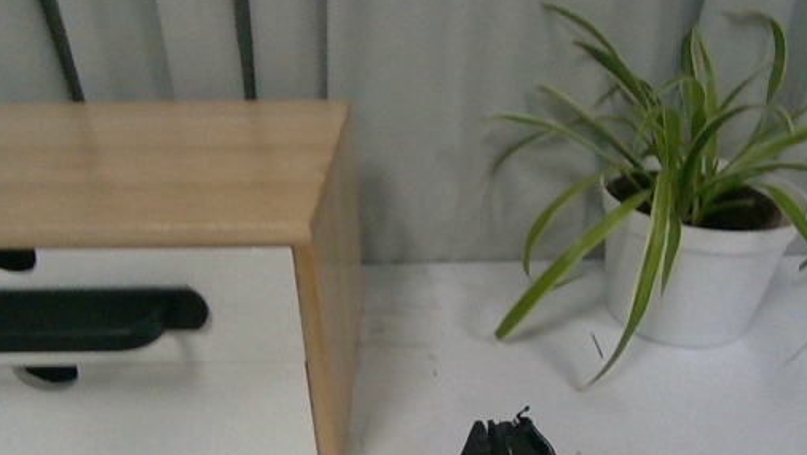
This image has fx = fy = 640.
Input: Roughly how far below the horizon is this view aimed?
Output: approximately 26°
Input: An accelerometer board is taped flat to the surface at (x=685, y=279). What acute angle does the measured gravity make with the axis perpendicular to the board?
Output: approximately 80°
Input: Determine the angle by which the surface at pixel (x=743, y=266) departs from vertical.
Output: approximately 10°
